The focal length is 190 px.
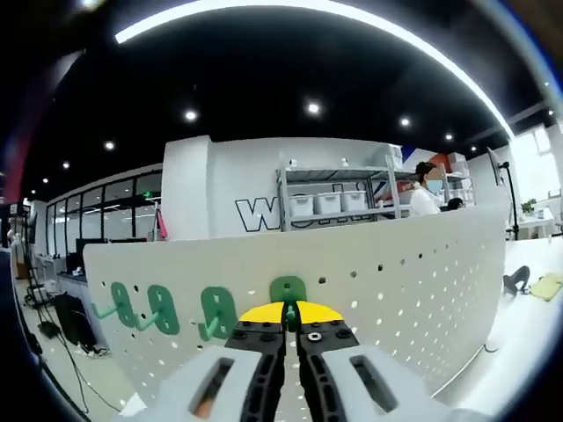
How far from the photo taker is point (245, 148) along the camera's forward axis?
8.794ft

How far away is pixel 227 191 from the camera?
2.567 m

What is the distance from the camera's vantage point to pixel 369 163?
115.12 inches

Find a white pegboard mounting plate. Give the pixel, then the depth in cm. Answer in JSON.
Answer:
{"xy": [396, 272], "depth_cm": 13.6}

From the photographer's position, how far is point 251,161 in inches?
104.84

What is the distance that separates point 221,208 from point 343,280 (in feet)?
8.500

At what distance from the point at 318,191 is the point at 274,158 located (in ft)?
2.665

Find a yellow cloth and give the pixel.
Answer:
[547, 286]

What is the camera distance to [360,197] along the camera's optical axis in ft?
7.043

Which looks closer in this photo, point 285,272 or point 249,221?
point 285,272

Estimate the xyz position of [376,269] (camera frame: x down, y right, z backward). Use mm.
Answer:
(44, 73, -134)

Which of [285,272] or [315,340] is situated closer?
[315,340]

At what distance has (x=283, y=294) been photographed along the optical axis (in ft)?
0.397

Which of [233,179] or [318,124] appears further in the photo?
[318,124]

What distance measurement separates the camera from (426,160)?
3165mm

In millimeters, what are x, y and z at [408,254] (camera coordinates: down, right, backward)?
(35, 110, -139)

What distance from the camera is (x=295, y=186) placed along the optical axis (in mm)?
2691

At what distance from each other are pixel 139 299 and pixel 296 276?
5.34 inches

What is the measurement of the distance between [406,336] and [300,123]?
3113 millimetres
